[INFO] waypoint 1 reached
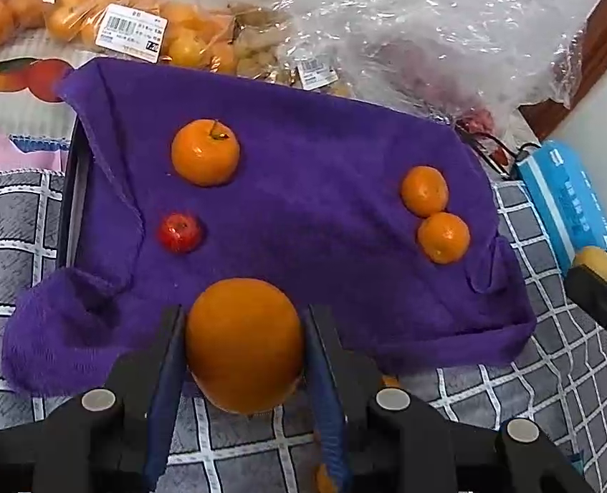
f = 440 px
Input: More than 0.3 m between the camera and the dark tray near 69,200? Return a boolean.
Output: false
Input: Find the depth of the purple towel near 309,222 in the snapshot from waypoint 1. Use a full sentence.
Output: In camera coordinates, the purple towel near 309,222 in the snapshot from waypoint 1 has a depth of 0.304 m.
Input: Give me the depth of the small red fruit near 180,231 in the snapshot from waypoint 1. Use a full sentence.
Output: The depth of the small red fruit near 180,231 in the snapshot from waypoint 1 is 0.239 m.
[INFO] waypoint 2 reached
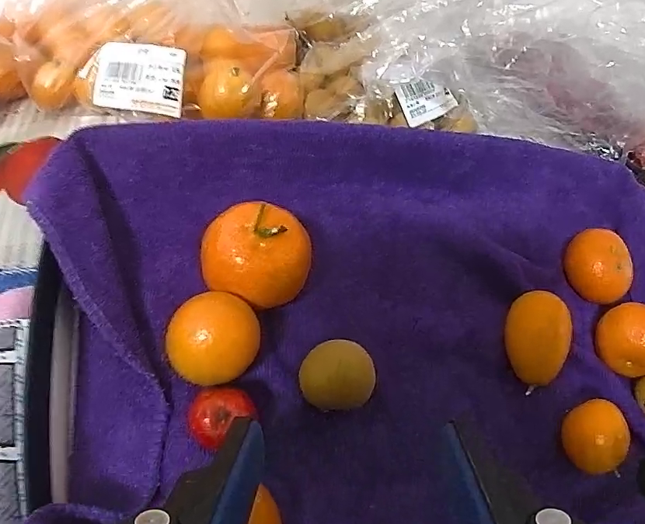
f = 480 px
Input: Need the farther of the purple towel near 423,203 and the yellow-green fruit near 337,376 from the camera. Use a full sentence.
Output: Looking at the purple towel near 423,203 and the yellow-green fruit near 337,376, the one further back is the purple towel.
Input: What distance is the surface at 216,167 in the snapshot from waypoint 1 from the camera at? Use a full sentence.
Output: The surface at 216,167 in the snapshot from waypoint 1 has a depth from the camera of 0.262 m.
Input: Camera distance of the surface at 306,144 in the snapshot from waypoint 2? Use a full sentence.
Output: The z-distance from the camera to the surface at 306,144 in the snapshot from waypoint 2 is 0.219 m.
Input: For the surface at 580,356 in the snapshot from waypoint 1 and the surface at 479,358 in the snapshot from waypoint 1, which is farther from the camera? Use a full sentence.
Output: Of the two, the surface at 580,356 in the snapshot from waypoint 1 and the surface at 479,358 in the snapshot from waypoint 1, the farther is the surface at 580,356 in the snapshot from waypoint 1.
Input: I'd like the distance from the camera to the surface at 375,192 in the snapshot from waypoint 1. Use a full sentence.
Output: The surface at 375,192 in the snapshot from waypoint 1 is at a depth of 0.344 m.
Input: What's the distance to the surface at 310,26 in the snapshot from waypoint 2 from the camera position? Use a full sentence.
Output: The range from the camera to the surface at 310,26 in the snapshot from waypoint 2 is 0.272 m.
